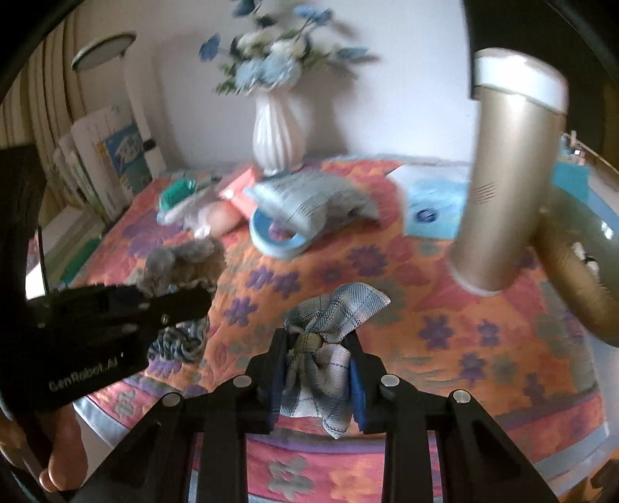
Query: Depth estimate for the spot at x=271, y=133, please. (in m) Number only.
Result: 0.343
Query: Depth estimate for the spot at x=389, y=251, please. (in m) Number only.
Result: 0.229
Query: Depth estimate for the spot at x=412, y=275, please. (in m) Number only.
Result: 0.204
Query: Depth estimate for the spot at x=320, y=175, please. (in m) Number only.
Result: 0.226
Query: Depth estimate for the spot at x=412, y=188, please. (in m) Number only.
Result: 0.205
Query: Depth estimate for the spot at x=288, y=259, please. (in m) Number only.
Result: 0.239
